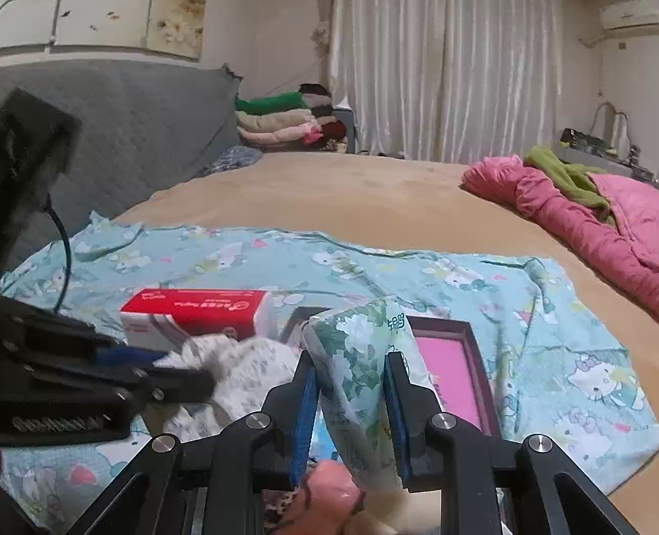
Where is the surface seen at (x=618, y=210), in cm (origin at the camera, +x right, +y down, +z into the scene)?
(87.0, -18.7, 65.4)

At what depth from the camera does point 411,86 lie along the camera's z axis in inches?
96.56

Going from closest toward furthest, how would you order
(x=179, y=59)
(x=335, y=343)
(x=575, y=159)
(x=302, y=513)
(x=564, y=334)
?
(x=335, y=343) → (x=302, y=513) → (x=564, y=334) → (x=179, y=59) → (x=575, y=159)

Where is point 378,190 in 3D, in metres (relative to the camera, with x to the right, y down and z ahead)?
(0.166, -0.267, 1.071)

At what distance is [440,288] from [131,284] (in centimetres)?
56.6

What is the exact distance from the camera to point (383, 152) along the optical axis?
2778 millimetres

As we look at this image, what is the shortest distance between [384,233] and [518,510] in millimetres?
690

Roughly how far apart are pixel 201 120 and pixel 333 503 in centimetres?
170.0

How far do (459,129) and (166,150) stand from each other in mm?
2490

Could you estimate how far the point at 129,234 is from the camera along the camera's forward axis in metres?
0.690

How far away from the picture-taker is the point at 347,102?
8.520 feet

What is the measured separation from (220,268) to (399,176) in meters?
0.966

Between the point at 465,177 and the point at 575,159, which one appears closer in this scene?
the point at 465,177

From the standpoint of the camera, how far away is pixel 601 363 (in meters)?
0.303

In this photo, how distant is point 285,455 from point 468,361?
0.339 metres

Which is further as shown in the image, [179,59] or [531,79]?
[531,79]

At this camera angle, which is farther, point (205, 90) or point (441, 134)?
point (441, 134)

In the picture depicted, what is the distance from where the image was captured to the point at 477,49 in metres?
2.173

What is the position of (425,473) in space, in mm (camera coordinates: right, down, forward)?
(21, 48, 60)

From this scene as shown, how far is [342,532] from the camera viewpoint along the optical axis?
156 mm

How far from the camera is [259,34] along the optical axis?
7.777ft

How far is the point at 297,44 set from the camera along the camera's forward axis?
94.83 inches

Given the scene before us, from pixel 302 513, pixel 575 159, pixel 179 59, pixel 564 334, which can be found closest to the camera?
pixel 302 513
